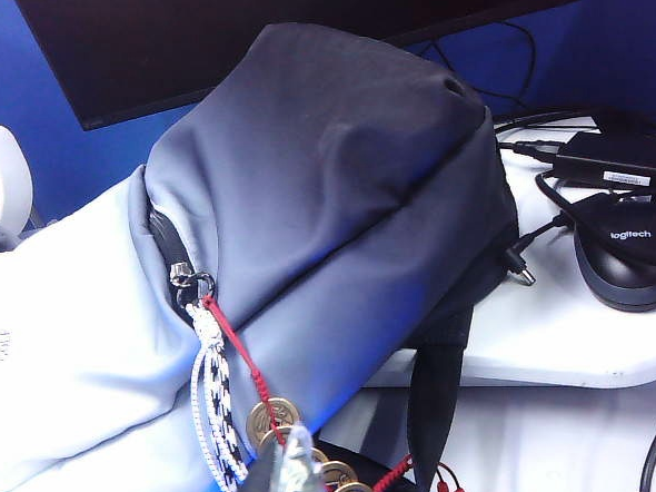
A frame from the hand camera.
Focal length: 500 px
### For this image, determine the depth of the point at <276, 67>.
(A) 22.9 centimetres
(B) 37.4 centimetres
(B) 37.4 centimetres

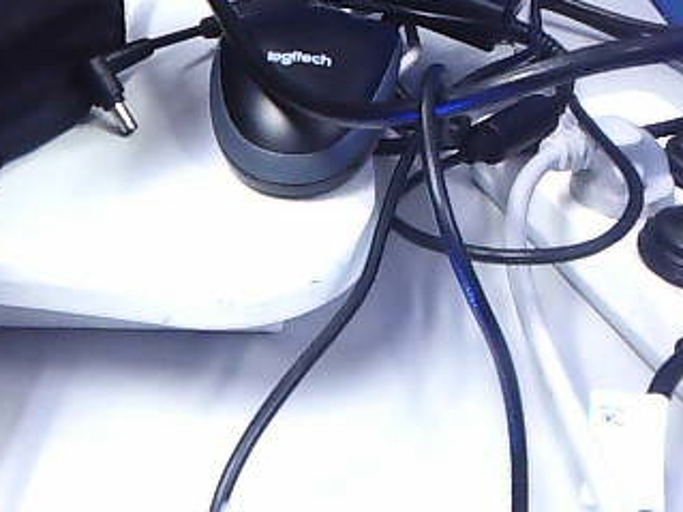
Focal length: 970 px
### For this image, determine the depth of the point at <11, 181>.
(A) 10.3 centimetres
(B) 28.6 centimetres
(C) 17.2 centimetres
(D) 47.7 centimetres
(B) 28.6 centimetres

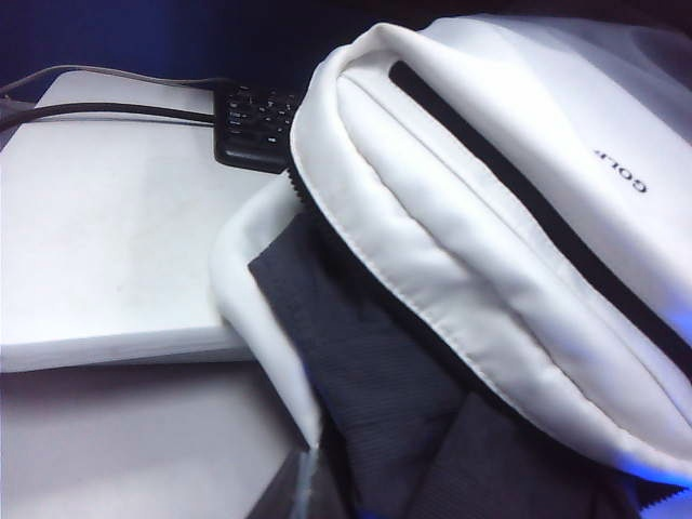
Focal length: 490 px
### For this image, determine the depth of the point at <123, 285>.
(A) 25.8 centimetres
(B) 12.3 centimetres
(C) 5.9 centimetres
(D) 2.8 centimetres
(A) 25.8 centimetres

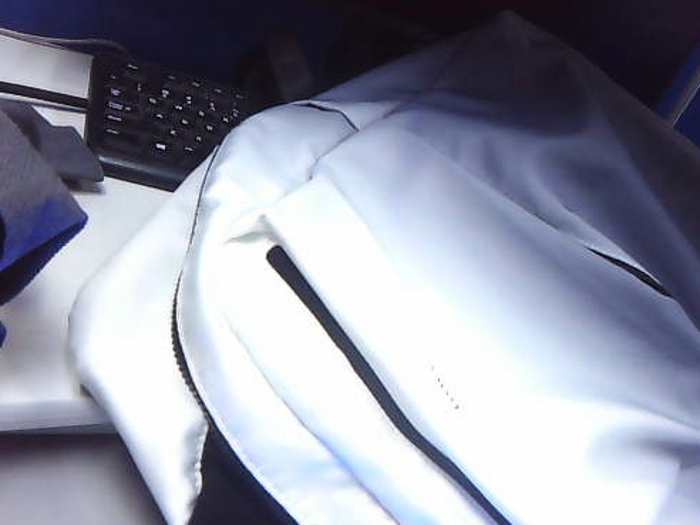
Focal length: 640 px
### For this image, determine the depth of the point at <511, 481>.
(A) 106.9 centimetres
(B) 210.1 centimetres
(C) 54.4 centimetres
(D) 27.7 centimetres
(D) 27.7 centimetres

